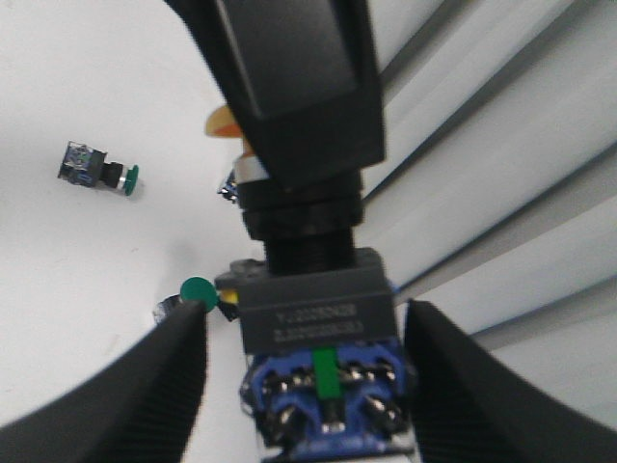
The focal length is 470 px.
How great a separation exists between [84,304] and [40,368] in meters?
0.071

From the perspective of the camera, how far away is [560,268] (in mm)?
434

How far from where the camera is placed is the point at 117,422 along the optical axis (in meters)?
0.065

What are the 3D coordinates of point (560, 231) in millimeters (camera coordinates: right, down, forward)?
(226, 9, 423)

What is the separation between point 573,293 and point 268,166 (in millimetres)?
449

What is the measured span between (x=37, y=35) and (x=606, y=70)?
0.634 m

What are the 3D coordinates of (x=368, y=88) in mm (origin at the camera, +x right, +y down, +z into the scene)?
(13, -26, 94)

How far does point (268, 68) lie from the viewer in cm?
9.0

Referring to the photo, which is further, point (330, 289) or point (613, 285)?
point (613, 285)

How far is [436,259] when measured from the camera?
54.5 cm

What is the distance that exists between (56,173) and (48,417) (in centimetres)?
52.0

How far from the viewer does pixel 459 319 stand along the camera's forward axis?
0.519 meters

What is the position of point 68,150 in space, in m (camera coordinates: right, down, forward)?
(-0.253, -0.074, 0.511)

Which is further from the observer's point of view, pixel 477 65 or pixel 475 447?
pixel 477 65

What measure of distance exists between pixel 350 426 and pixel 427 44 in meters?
0.518

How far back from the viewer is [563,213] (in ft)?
1.442

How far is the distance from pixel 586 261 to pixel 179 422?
434 millimetres

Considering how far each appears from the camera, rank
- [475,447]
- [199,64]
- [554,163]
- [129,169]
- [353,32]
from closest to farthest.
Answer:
1. [475,447]
2. [353,32]
3. [554,163]
4. [129,169]
5. [199,64]

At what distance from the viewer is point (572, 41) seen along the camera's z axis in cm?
42.1

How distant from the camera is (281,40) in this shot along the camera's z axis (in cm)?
8.9

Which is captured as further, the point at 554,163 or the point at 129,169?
the point at 129,169

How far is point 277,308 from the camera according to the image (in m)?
0.102

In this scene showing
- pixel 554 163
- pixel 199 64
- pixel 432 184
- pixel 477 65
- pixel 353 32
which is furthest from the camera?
pixel 199 64
